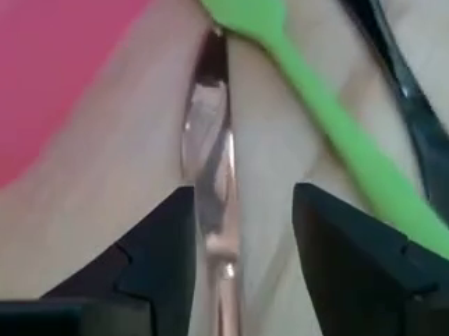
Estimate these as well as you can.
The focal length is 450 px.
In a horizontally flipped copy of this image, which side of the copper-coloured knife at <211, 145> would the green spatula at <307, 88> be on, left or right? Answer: Left
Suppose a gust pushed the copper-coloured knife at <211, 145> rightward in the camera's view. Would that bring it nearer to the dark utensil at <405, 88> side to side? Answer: Yes
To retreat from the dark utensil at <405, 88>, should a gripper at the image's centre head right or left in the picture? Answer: Left
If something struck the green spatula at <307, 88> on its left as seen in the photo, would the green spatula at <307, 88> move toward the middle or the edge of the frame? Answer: The edge
